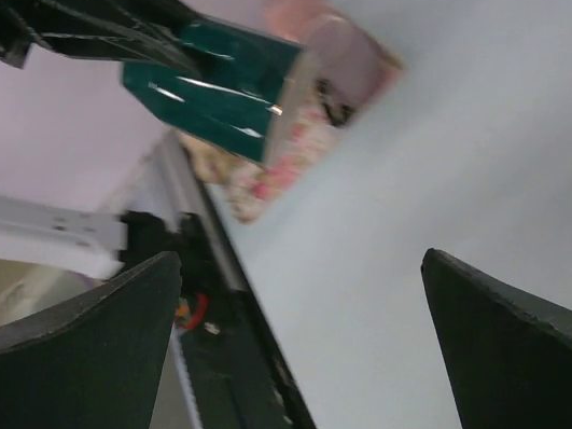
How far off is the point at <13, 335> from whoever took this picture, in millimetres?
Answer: I'd estimate 79 millimetres.
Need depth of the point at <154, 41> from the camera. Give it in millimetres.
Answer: Estimated at 215 millimetres.
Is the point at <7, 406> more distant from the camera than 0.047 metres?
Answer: yes
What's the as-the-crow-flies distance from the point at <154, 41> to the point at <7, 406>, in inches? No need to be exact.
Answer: Looks like 8 inches.
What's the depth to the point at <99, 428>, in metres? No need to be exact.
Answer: Approximately 0.09 metres.
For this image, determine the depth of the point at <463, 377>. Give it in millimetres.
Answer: Estimated at 111 millimetres.
